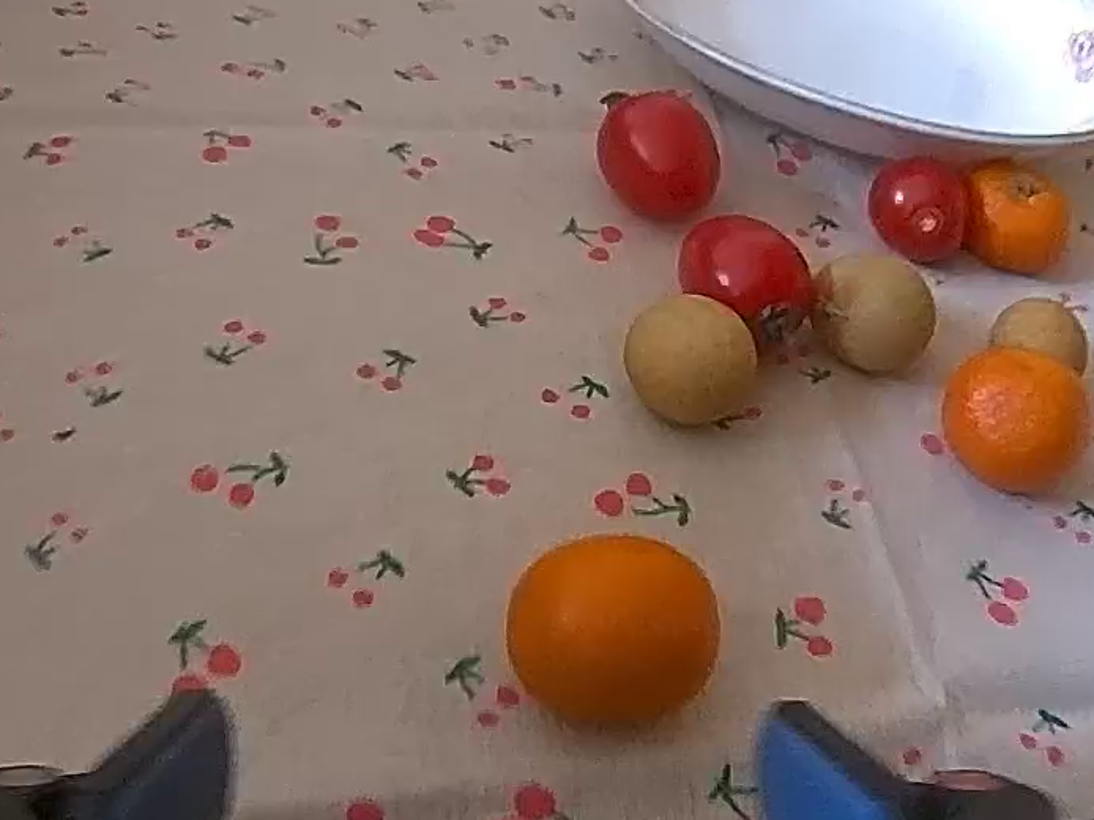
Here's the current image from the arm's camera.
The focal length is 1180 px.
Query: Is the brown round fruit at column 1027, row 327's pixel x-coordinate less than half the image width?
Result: no
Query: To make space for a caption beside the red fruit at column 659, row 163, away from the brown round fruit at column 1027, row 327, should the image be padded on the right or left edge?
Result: left
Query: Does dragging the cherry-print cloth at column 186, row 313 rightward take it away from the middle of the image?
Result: no
